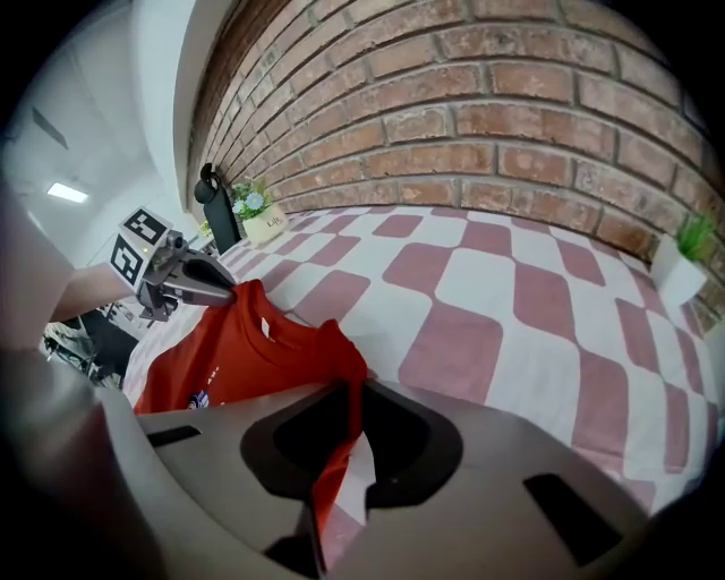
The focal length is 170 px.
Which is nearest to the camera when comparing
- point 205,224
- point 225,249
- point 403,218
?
point 403,218

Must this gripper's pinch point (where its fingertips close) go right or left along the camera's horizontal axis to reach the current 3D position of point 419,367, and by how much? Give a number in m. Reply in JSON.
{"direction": "right", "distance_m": 0.053}

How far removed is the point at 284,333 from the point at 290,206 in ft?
1.835

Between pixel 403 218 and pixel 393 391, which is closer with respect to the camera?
pixel 393 391

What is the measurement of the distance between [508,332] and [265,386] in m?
0.212

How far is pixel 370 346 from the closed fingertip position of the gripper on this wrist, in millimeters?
41

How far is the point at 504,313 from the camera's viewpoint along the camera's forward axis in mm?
121

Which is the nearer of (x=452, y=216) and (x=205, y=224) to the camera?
(x=452, y=216)

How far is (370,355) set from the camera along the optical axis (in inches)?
5.34

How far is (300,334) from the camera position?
0.151 meters

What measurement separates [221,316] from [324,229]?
261mm

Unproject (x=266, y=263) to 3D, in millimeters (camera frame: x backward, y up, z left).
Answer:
(-328, 66, 186)

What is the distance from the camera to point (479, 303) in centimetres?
13.6

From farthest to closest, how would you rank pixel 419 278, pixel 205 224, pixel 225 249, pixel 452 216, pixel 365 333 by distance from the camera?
pixel 205 224 → pixel 225 249 → pixel 452 216 → pixel 419 278 → pixel 365 333

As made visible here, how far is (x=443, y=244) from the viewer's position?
0.206 meters

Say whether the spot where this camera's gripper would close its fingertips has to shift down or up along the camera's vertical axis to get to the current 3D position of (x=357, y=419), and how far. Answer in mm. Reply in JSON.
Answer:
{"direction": "down", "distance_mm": 32}

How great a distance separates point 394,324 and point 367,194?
13.01 inches

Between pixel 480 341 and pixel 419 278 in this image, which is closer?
pixel 480 341

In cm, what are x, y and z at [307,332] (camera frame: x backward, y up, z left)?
(-14.8, -3.3, 4.4)

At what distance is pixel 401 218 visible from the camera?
0.950ft

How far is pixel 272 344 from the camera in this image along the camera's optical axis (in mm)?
156

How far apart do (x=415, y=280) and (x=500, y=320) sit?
0.296 feet

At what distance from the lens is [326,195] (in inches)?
16.81

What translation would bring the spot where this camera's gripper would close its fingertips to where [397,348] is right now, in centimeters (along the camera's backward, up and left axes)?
(-2.6, 1.0, -3.9)

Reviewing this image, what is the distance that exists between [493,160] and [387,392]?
0.327 m

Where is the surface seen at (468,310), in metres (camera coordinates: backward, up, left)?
(-0.135, -0.014, -0.098)

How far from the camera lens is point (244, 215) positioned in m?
0.373
